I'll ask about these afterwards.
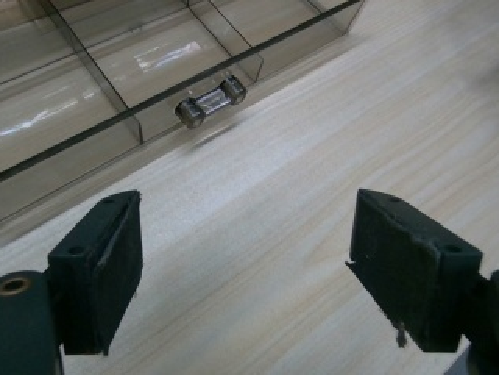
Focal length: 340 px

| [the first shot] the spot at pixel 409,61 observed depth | 21.8cm |
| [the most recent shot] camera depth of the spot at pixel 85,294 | 6.1cm |
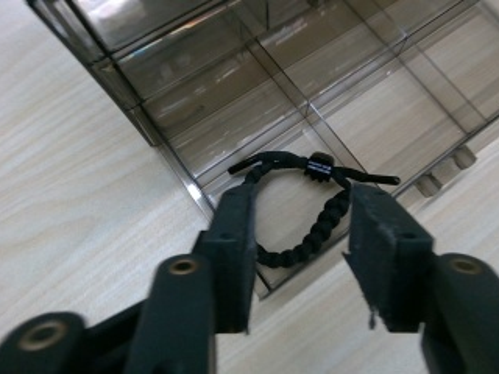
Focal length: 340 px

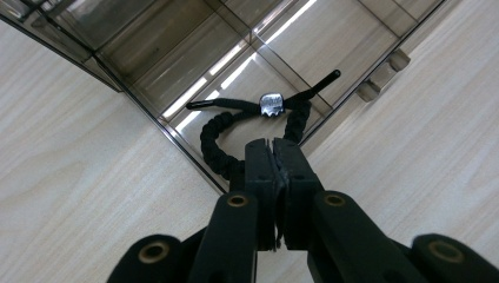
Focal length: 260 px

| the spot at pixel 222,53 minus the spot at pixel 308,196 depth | 8.9cm |
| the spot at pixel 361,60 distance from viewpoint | 16.2cm |
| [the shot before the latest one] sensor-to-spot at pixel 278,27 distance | 21.4cm |
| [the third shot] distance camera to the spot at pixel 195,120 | 16.0cm |
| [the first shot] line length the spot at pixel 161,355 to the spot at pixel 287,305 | 5.4cm |
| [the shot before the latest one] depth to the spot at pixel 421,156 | 18.6cm |
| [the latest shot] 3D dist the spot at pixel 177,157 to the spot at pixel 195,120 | 2.5cm |
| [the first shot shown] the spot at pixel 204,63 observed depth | 18.7cm |
